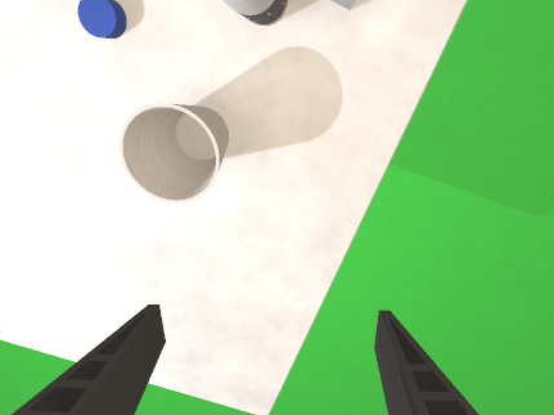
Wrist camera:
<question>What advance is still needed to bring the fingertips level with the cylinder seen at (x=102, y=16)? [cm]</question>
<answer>26.8 cm</answer>
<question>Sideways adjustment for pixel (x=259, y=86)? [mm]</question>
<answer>Left by 35 mm</answer>
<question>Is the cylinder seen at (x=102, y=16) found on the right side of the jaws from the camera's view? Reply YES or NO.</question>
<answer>NO</answer>
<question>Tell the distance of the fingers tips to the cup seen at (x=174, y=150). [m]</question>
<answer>0.297 m</answer>
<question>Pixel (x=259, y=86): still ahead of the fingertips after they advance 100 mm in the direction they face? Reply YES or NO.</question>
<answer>YES</answer>
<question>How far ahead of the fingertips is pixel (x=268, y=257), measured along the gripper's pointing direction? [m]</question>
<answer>0.288 m</answer>
